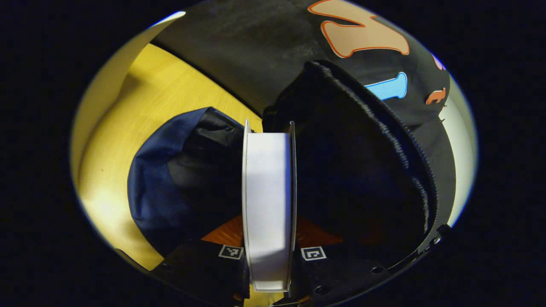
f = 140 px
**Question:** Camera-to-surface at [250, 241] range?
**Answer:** 8.4 centimeters.

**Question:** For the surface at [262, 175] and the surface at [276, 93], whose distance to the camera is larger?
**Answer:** I'd go with the surface at [276, 93].

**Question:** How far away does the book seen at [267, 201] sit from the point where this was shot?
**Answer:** That's 9.2 centimeters.

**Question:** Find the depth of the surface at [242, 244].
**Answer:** 7.5 centimeters from the camera.

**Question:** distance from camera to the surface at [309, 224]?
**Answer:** 10.1 centimeters.

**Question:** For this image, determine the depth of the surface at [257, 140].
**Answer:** I'd estimate 10.2 centimeters.

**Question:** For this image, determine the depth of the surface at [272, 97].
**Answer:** Looks like 39.2 centimeters.

